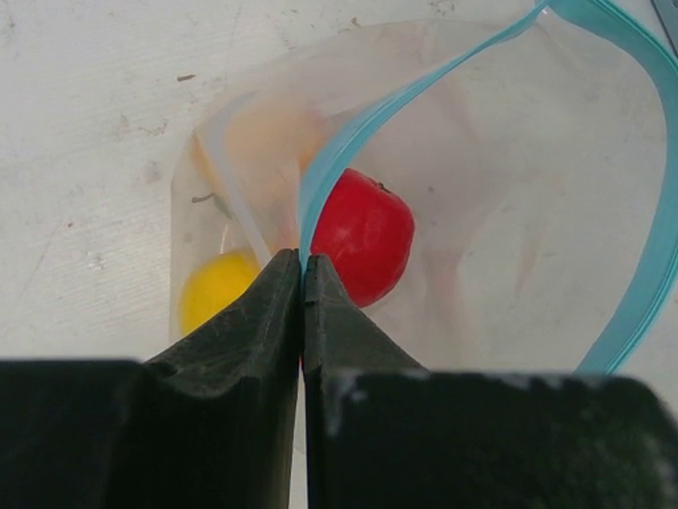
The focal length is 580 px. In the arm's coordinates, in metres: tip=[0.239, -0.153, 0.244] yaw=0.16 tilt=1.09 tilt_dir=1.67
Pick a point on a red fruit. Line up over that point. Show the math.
Red fruit: pixel (365, 226)
Where the gripper would land: (283, 294)
Gap right in the picture ≈ 0.041 m
Gap up in the picture ≈ 0.034 m
Picture right, in the arm's axes = (cos(yaw), sin(yaw)) = (cos(0.16), sin(0.16)) = (0.987, 0.159)
Picture up, in the arm's axes = (-sin(yaw), cos(yaw)) = (-0.159, 0.987)
Move = gap right × picture right + gap up × picture up = 0.041 × (0.987, 0.159) + 0.034 × (-0.159, 0.987) = (0.035, 0.040) m
New position = tip + move = (0.239, -0.153) + (0.035, 0.040) = (0.274, -0.113) m
Length of the move = √(0.035² + 0.040²) = 0.053 m
Already lined up (within 0.02 m)? 0.053 ≥ 0.02, so no
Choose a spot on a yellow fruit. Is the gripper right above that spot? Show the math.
Yellow fruit: pixel (216, 283)
Where the gripper would land: (283, 294)
Gap right in the picture ≈ -0.038 m
Gap up in the picture ≈ 0.003 m
Picture right, in the arm's axes = (cos(yaw), sin(yaw)) = (cos(0.16), sin(0.16)) = (0.987, 0.159)
Picture up, in the arm's axes = (-sin(yaw), cos(yaw)) = (-0.159, 0.987)
Move = gap right × picture right + gap up × picture up = -0.038 × (0.987, 0.159) + 0.003 × (-0.159, 0.987) = (-0.038, -0.003) m
New position = tip + move = (0.239, -0.153) + (-0.038, -0.003) = (0.201, -0.156) m
Length of the move = √((-0.038)² + (-0.003)²) = 0.038 m
Lined up (within 0.02 m)? 0.038 ≥ 0.02, so no
